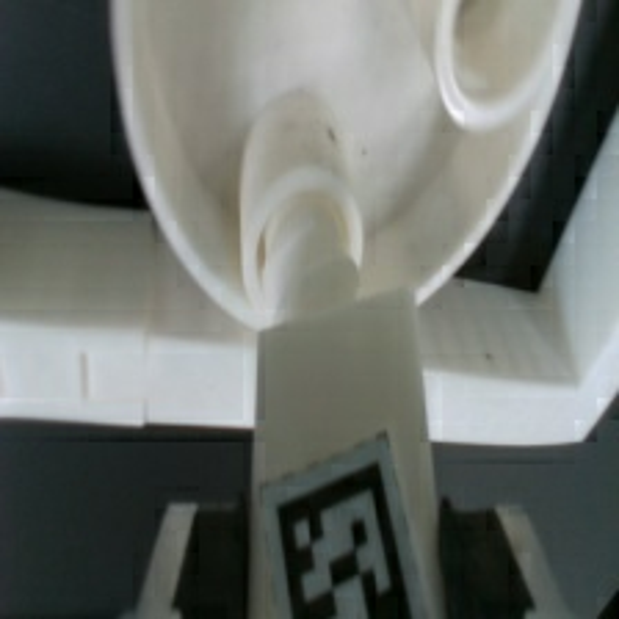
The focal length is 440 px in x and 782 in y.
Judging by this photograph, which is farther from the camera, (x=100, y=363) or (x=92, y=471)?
(x=92, y=471)

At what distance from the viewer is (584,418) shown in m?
0.173

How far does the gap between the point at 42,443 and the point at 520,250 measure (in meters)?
0.190

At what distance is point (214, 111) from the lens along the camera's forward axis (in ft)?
0.326

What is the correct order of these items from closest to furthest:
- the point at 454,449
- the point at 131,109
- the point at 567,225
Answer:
the point at 131,109, the point at 567,225, the point at 454,449

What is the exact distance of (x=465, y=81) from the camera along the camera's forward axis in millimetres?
97

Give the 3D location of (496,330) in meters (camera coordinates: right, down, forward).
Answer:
(0.068, 0.005, 0.164)

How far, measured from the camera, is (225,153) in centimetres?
10.3

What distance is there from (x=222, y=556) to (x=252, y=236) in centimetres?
3.7

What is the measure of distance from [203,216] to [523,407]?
12.3 centimetres

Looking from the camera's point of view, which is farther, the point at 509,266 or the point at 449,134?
the point at 509,266

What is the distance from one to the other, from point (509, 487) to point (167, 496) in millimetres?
181

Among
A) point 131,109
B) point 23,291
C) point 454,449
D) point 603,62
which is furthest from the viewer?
point 454,449

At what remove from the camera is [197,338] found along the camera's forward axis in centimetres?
12.1

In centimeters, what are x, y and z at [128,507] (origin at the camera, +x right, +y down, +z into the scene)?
(-8.1, 5.0, 19.2)

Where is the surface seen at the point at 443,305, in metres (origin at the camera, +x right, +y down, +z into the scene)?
(0.048, 0.000, 0.161)

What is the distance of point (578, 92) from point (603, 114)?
0.044 feet

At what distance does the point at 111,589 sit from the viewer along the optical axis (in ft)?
0.704

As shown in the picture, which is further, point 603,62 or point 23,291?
point 603,62

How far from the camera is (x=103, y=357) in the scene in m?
0.116

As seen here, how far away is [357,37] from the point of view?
0.327 ft

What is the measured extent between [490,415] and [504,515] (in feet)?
0.273

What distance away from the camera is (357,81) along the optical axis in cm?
10.4
